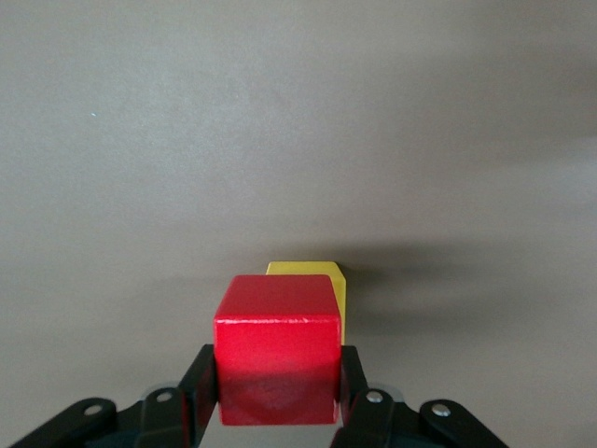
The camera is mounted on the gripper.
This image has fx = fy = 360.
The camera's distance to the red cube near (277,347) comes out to 144 mm.
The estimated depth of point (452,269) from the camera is 270 mm.
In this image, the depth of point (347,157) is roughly 258 mm.
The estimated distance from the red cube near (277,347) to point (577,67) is 281 mm.
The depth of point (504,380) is 283 mm.
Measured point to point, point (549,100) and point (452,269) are 138 mm apart.
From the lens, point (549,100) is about 255 mm away.
